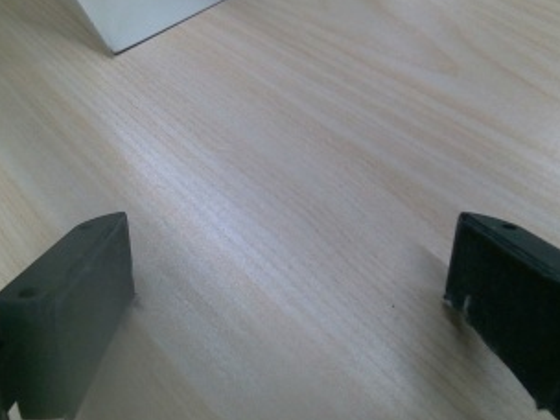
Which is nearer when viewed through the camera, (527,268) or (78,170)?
(527,268)

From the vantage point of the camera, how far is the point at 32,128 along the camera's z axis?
0.408ft

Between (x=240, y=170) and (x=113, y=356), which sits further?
(x=240, y=170)

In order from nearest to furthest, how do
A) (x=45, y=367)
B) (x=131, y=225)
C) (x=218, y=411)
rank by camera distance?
(x=45, y=367) < (x=218, y=411) < (x=131, y=225)

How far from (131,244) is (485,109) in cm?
12.0

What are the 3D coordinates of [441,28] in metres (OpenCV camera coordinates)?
(0.061, -0.069, 0.156)

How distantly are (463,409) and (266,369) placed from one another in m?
0.045

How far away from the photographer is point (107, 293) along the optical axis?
0.253 feet

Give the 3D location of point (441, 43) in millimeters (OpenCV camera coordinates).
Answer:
(59, -62, 152)

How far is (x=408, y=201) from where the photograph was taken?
11.8 cm

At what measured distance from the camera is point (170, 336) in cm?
9.6

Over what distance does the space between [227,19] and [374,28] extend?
0.057m

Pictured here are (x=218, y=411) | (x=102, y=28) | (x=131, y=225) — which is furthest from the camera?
(x=102, y=28)

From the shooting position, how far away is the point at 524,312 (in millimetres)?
70

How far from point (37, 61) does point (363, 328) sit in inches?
5.59

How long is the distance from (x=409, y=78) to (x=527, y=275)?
3.68 inches

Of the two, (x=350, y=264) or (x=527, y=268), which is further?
(x=350, y=264)

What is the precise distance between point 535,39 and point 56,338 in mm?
181

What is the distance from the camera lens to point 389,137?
0.129 m

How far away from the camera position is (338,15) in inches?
6.20

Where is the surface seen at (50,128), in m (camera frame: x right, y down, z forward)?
(-0.074, -0.027, 0.125)

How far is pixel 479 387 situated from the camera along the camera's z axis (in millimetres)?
95

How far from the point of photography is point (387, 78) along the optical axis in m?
0.142
